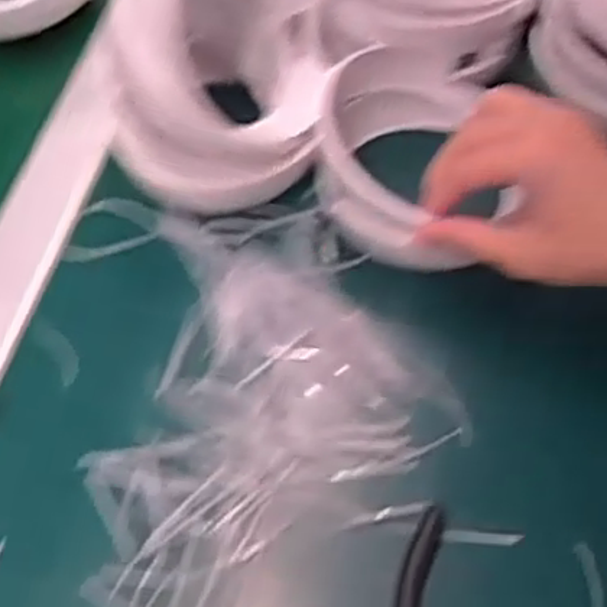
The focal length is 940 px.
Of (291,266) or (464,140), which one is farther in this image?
(291,266)

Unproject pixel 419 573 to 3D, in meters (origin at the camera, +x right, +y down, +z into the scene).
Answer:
(0.047, 0.110, 0.383)

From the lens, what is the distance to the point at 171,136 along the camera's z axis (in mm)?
473

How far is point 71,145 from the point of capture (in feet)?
1.651

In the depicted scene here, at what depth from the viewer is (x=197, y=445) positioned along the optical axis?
416 millimetres

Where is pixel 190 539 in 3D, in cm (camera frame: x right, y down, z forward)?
(-4.8, 10.0, 39.0)

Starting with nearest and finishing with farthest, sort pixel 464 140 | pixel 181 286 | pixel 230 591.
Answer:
1. pixel 230 591
2. pixel 464 140
3. pixel 181 286

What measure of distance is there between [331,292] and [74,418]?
14.4 centimetres

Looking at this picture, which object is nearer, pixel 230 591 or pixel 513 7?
pixel 230 591

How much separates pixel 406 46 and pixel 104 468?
26.9 centimetres

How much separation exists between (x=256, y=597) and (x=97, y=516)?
0.255ft

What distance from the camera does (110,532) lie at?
0.393m

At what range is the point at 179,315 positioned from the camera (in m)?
0.463

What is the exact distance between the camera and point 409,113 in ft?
1.751

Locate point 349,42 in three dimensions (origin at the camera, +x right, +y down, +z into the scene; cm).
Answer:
(2.5, -14.5, 53.3)

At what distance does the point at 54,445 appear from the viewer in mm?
419

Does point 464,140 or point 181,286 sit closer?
point 464,140

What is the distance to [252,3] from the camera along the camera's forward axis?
530 mm

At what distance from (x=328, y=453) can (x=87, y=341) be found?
0.133m

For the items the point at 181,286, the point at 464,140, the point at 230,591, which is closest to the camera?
the point at 230,591

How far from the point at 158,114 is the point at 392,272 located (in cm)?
14.3

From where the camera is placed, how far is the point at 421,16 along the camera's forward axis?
50.0cm

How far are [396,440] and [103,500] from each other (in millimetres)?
132
